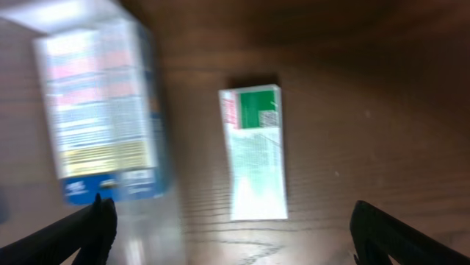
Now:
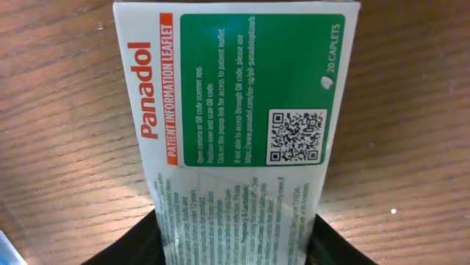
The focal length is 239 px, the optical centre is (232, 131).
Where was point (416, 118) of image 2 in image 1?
[341, 134]
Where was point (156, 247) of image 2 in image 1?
on the gripper
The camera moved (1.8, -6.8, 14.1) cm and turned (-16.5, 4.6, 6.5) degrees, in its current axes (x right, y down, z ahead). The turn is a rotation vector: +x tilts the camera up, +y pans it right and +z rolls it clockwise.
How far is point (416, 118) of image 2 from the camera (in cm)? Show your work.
Same point in image 1: (341, 134)
Lens distortion: small
With the camera's turn undone = (341, 134) rotated by (16.5, -4.6, -6.5) degrees = (319, 53)
Shift in x = 319 - 416 = -97 px
Pixels from centre = 319 - 232 = 87 px
Depth = (focal length * move right - pixels from centre * move ahead) / shift = (239 * 1.8 - 87 * 14.1) / (-97) = (430.2 - 1226.7) / (-97) = -796.5 / (-97) = 8.2 cm
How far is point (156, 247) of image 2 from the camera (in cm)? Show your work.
Same point in image 1: it moves with the camera, so can't triangulate
Depth by eye ≈ 7.4 cm
